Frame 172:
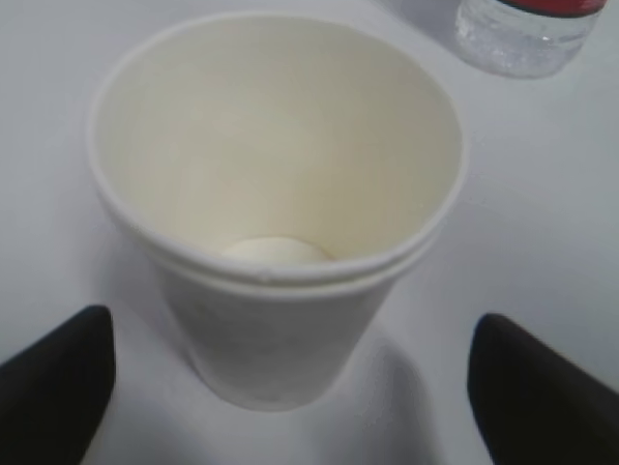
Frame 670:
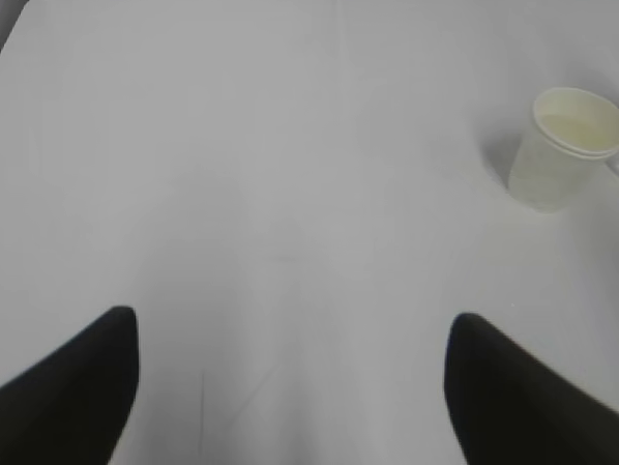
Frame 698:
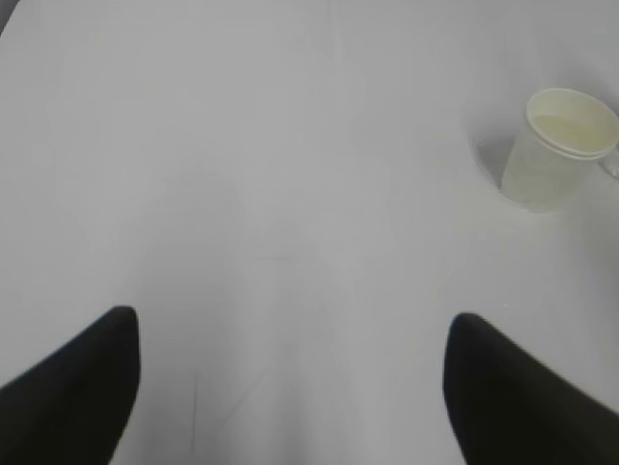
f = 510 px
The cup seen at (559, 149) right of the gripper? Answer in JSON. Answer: {"result": true}
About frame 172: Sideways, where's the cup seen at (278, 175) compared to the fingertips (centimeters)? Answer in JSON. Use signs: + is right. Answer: {"right_cm": -0.5}
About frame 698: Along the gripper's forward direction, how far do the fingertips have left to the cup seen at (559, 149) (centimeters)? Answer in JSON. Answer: {"result_cm": 26.5}
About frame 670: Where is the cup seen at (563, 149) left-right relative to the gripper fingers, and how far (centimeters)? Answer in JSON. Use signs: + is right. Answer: {"right_cm": 19.9}
